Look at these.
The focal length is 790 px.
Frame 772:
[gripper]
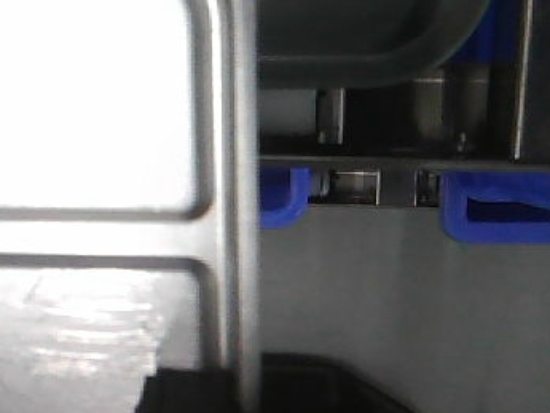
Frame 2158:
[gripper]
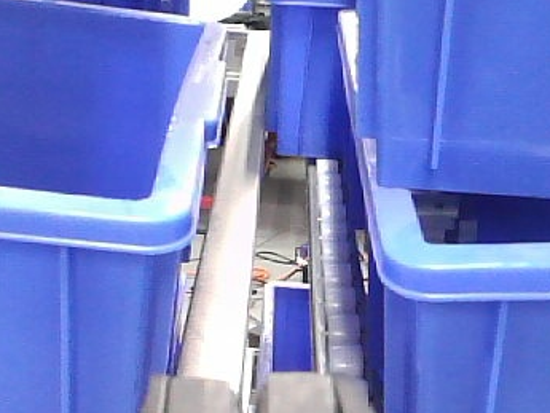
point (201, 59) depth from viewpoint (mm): 498
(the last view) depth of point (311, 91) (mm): 779
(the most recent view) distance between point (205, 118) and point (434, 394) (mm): 160
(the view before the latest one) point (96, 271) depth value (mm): 132
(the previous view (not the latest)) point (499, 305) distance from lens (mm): 999
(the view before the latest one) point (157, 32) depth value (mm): 125
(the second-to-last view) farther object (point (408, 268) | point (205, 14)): point (408, 268)
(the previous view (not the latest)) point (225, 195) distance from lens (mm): 126
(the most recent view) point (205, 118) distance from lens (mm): 365
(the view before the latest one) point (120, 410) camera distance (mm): 137
